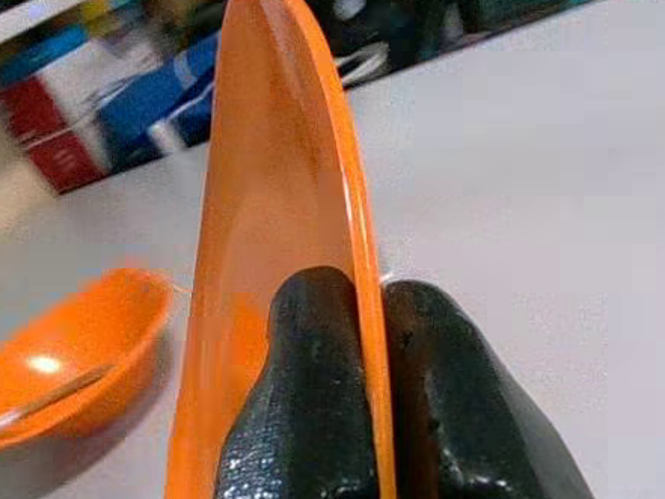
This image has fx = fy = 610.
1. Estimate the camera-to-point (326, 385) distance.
Somewhere near 65 mm.
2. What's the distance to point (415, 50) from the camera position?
Approximately 953 mm.
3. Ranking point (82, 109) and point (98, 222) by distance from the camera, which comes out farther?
Point (82, 109).
